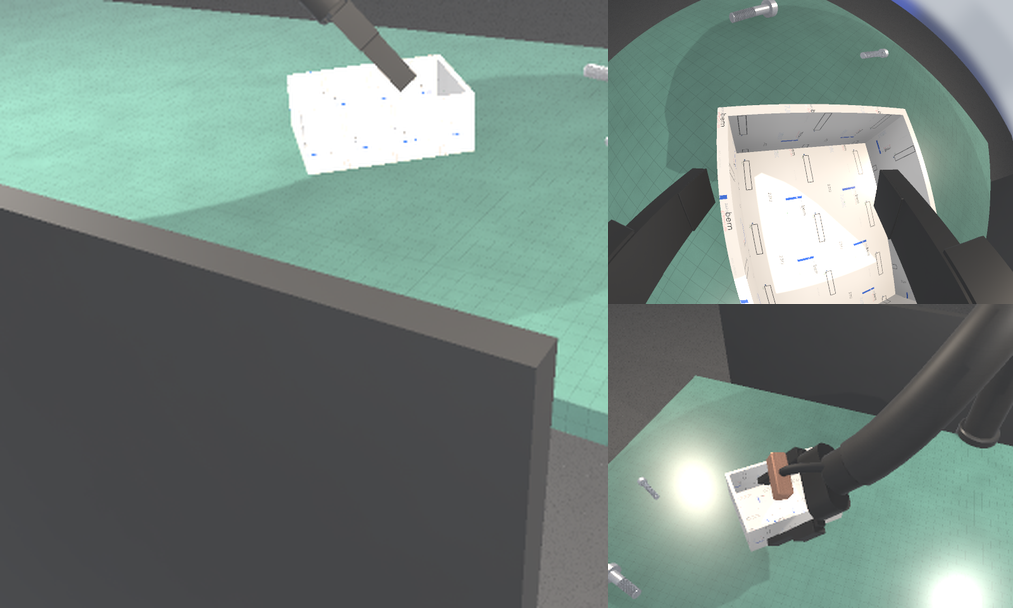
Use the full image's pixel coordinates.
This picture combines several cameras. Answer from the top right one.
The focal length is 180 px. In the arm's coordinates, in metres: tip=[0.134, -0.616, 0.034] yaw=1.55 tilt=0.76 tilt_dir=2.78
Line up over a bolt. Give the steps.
Bolt: pixel (765, 9)
Where the gripper would land if it went straight down: (779, 198)
Offset right in the image ≈ -0.047 m
Offset up in the image ≈ 0.241 m
Image right, in the arm's axes = (cos(yaw), sin(yaw)) = (cos(1.55), sin(1.55)) = (0.021, 1.000)
Image up, in the arm's axes = (-sin(yaw), cos(yaw)) = (-1.000, 0.021)
Move = offset right × image right + offset up × image up = -0.047 × (0.021, 1.000) + 0.241 × (-1.000, 0.021) = (-0.242, -0.042) m
Goal = tip + move = (0.134, -0.616) + (-0.242, -0.042) = (-0.108, -0.658) m
Length of the move = √((-0.242)² + (-0.042)²) = 0.246 m
Lined up already (within 0.02 m)? 0.246 ≥ 0.02, so no
